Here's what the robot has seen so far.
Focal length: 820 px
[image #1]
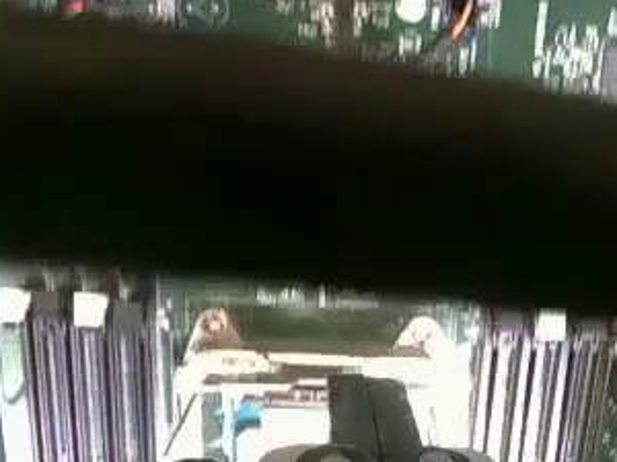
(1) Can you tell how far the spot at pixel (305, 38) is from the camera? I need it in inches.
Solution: From the viewpoint of this photo, the spot at pixel (305, 38) is 7.6 inches away.
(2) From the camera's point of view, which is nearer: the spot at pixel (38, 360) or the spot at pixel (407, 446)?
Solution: Between the spot at pixel (407, 446) and the spot at pixel (38, 360), the nearer to the camera turns out to be the spot at pixel (407, 446).
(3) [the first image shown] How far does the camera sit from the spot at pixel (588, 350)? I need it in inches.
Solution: The spot at pixel (588, 350) lies at roughly 8.6 inches from the camera.
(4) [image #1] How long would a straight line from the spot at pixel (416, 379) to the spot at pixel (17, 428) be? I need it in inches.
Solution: The actual distance between the spot at pixel (416, 379) and the spot at pixel (17, 428) is close to 4.5 inches.
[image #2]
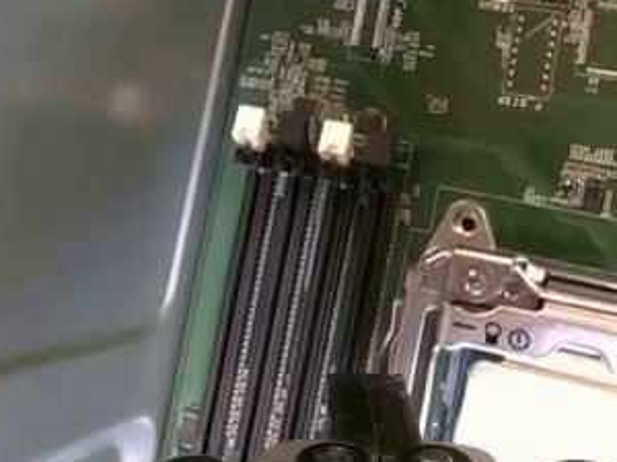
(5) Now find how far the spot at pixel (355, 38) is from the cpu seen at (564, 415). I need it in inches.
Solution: Measured in 3D, the distance from the cpu seen at (564, 415) to the spot at pixel (355, 38) is 3.8 inches.
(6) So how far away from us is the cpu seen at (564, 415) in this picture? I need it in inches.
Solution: From the lens, the cpu seen at (564, 415) is about 6.7 inches away.
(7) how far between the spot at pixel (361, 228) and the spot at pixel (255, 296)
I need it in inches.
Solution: The real-world distance between the spot at pixel (361, 228) and the spot at pixel (255, 296) is approximately 1.2 inches.
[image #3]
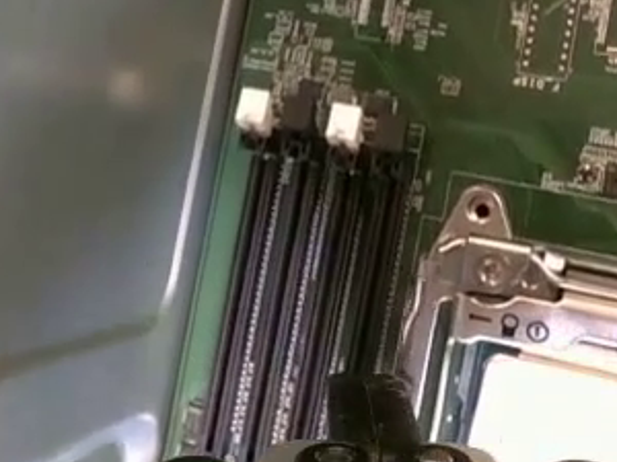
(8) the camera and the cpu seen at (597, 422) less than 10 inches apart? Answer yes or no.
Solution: yes
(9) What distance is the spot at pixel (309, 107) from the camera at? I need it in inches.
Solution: The estimated depth of the spot at pixel (309, 107) from the camera is 6.6 inches.
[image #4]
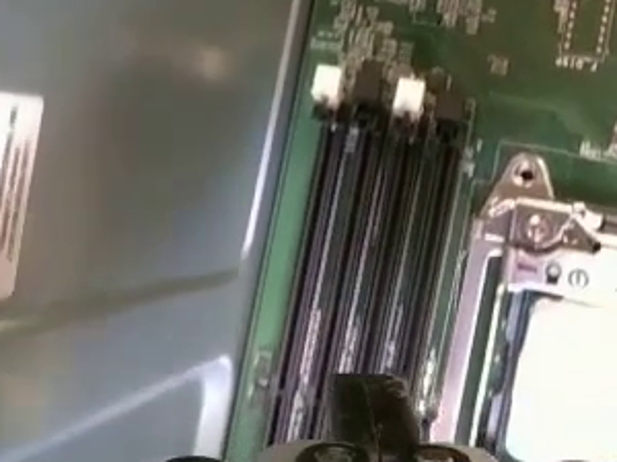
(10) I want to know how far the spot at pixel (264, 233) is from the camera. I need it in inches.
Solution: From the lens, the spot at pixel (264, 233) is about 8.4 inches away.
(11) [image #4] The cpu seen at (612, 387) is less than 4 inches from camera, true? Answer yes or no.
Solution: no
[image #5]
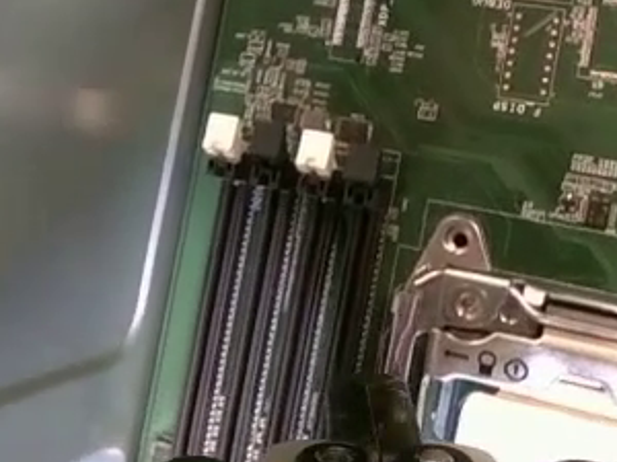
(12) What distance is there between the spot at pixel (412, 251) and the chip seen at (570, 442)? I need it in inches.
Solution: Going straight from the spot at pixel (412, 251) to the chip seen at (570, 442) covers 1.9 inches.
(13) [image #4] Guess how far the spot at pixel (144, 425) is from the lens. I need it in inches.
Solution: The camera is separated from the spot at pixel (144, 425) by 7.2 inches.
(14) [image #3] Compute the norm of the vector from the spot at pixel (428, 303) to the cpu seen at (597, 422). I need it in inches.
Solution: A string stretched from the spot at pixel (428, 303) to the cpu seen at (597, 422) would measure 1.6 inches.
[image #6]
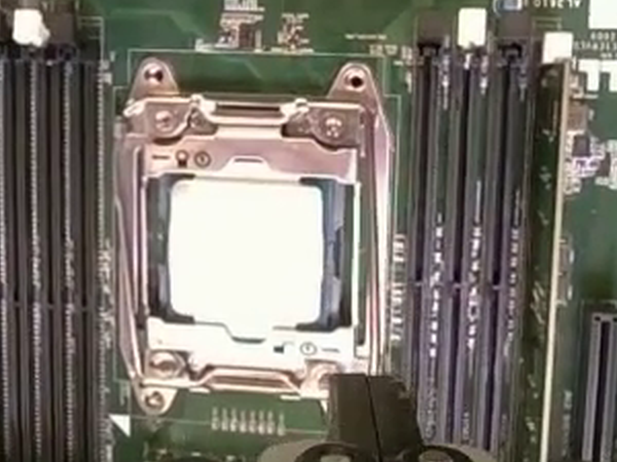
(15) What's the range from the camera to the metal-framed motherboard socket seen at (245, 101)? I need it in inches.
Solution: In this image, the depth of the metal-framed motherboard socket seen at (245, 101) is roughly 8.5 inches.
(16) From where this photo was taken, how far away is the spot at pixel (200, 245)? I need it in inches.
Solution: In this image, the depth of the spot at pixel (200, 245) is roughly 8.8 inches.
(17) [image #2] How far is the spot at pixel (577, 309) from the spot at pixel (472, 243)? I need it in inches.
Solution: The straight-line distance between the spot at pixel (577, 309) and the spot at pixel (472, 243) is 1.0 inches.
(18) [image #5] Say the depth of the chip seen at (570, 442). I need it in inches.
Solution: In camera coordinates, the chip seen at (570, 442) has a depth of 6.2 inches.
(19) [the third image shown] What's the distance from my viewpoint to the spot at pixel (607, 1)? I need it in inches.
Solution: Measured from the camera, the spot at pixel (607, 1) is 6.6 inches away.
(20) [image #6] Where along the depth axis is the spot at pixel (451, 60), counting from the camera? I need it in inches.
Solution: Along the camera's viewing axis, the spot at pixel (451, 60) is 8.1 inches out.
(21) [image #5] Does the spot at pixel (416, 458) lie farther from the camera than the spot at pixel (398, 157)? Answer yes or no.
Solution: no
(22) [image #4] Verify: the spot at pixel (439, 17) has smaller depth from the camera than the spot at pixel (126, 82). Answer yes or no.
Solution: no
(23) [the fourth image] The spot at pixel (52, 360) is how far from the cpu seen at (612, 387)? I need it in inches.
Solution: The direct distance between the cpu seen at (612, 387) and the spot at pixel (52, 360) works out to 4.8 inches.
